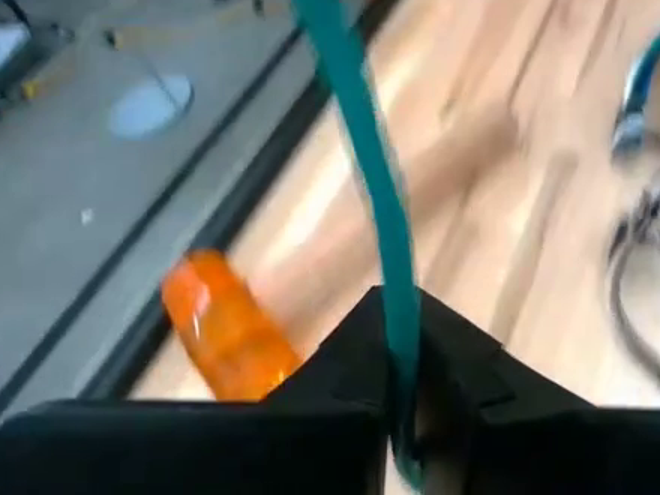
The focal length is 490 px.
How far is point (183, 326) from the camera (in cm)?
26.4
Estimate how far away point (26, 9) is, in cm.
330.0
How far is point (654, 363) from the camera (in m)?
0.226
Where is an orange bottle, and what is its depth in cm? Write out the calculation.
Location: (227, 327)
Edge pixels: (187, 356), (256, 300)
Size in the image = √((256 - 187)² + (356 - 300)²) = 89 px
Physical size ≈ 4.5 cm
Distance from the camera = focal length × physical size / size in the image = 490 × 4.5 / 89 = 24.8 cm
